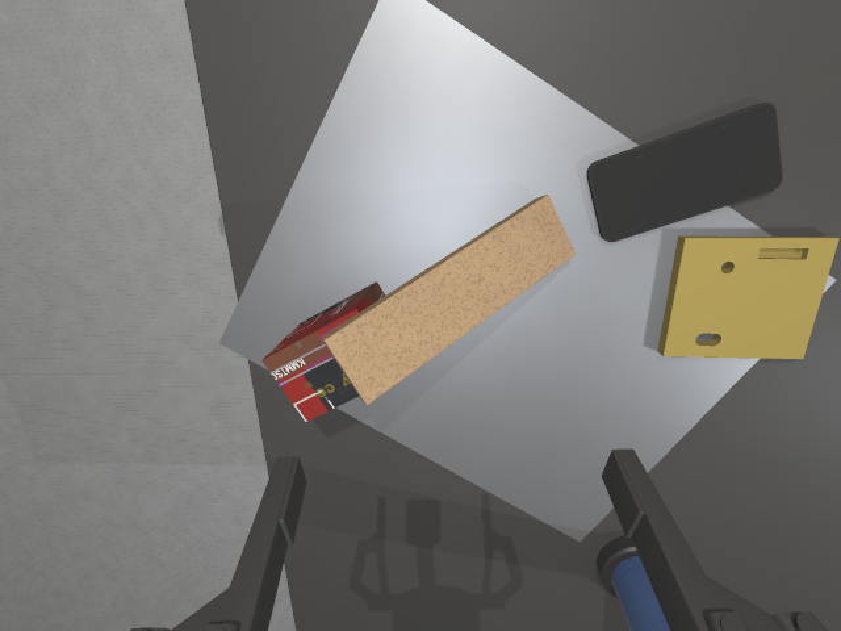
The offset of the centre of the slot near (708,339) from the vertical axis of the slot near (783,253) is 9.8 centimetres.
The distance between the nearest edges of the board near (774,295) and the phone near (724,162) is 1.5 centimetres.
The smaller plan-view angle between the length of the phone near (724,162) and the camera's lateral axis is 20 deg.
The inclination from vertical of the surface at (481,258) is 61 deg.
